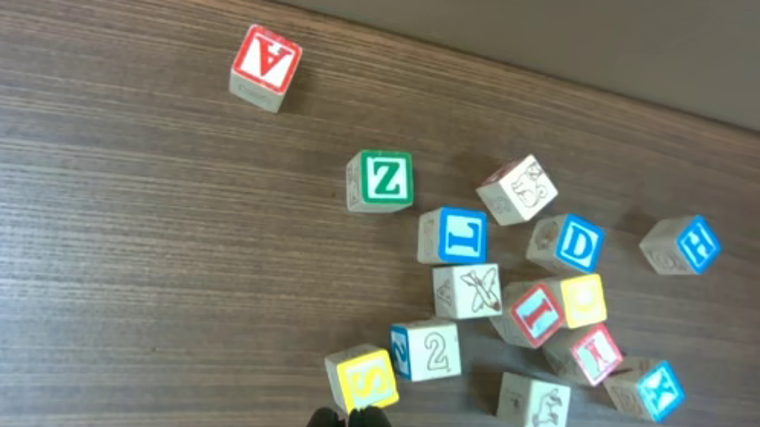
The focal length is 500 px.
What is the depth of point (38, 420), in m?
0.25
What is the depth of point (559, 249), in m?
0.30
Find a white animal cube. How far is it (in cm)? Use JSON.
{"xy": [515, 192], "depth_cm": 29.5}
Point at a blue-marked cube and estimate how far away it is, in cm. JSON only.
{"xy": [450, 226], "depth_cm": 28.3}
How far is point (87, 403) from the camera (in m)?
0.26
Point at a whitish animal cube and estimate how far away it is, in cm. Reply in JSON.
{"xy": [681, 243], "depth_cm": 32.5}
